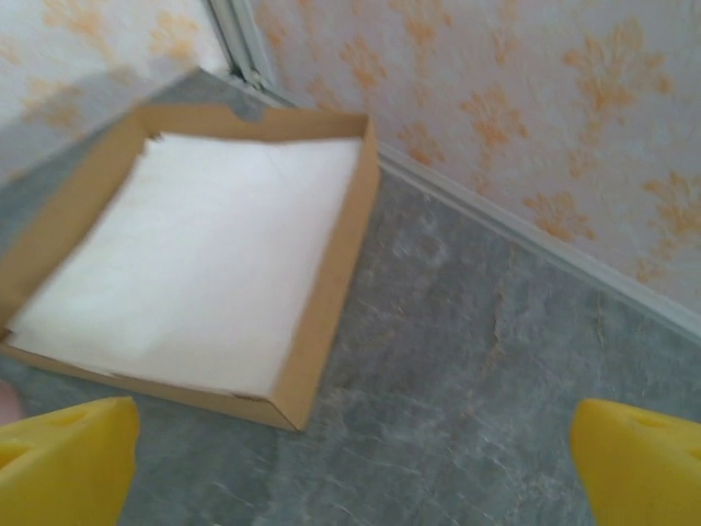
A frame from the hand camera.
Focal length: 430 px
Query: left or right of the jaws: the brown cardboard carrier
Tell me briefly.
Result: It's left for the brown cardboard carrier.
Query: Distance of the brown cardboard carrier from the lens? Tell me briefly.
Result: Approximately 30.6 cm.
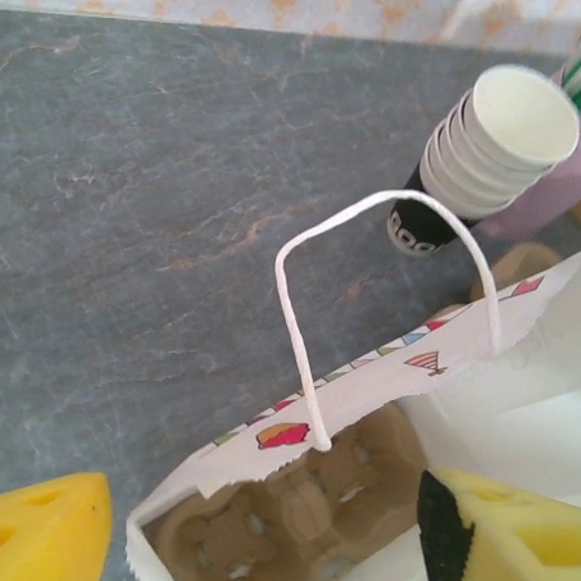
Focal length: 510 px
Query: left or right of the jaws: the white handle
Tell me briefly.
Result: It's right for the white handle.
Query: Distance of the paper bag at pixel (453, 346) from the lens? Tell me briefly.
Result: Approximately 20.7 cm.
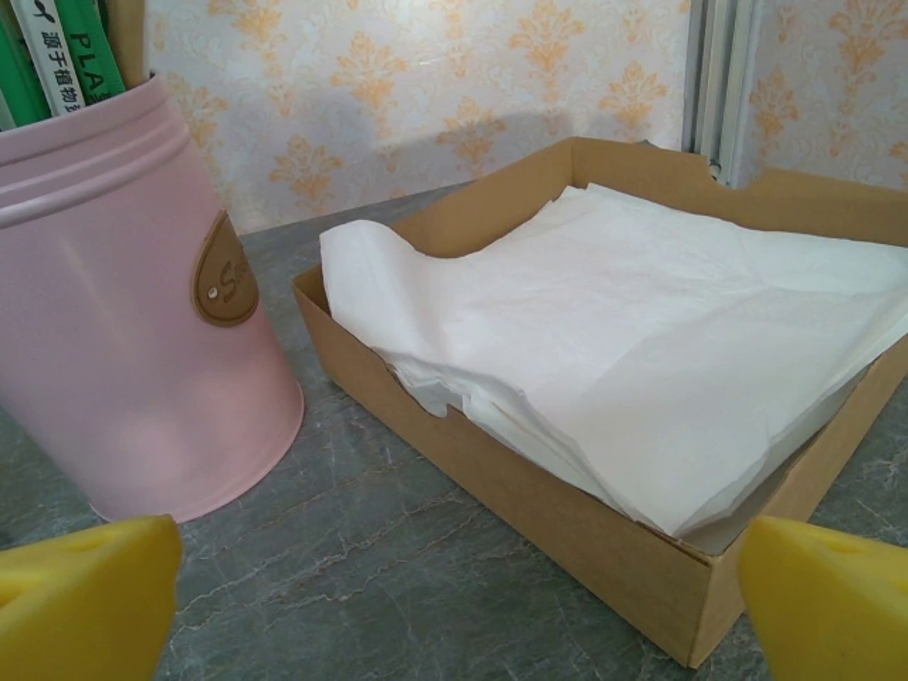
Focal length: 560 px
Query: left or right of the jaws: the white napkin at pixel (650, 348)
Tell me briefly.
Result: It's right for the white napkin.
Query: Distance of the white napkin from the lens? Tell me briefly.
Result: Approximately 22.5 cm.
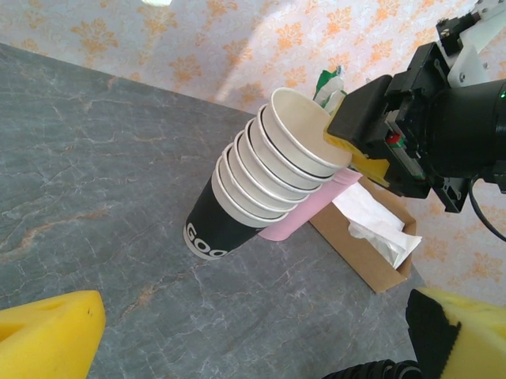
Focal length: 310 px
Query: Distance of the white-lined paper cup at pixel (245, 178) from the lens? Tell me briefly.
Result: Approximately 26.1 cm.
